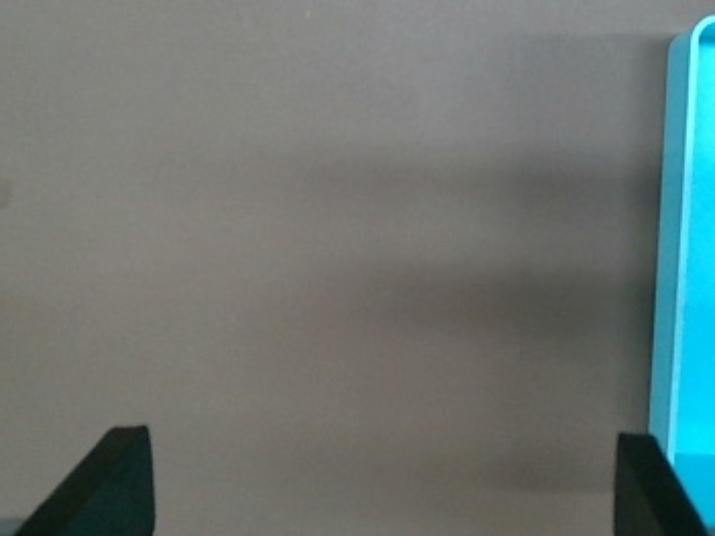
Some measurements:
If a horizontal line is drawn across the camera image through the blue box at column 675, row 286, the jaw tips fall below it.
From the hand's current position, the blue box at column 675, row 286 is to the right.
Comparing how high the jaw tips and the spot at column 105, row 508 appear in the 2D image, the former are higher.
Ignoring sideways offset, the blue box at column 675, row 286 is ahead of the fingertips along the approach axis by 12 inches.
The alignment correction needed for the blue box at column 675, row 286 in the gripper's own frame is 6 inches right and 2 inches down.
